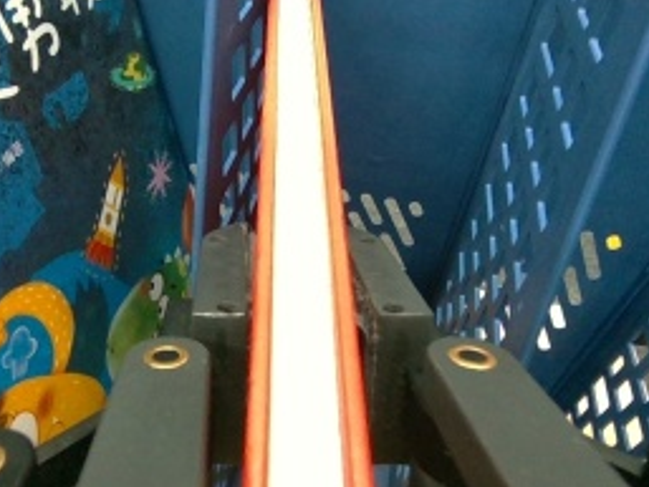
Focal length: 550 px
nearer to lens (the surface at [152, 172] / the surface at [582, 167]): surface at [582, 167]
the surface at [587, 66] camera range (centimetres): 13
the surface at [549, 119] z distance from camera (centimetres): 16
closest to lens, the surface at [344, 112] or the surface at [602, 311]: surface at [344, 112]
est. distance the surface at [521, 384] to the surface at [582, 167] (centimetres): 7
camera-to-surface at [521, 384] distance (centimetres): 7
distance the surface at [152, 172] to the surface at [587, 66] (centimetres): 16
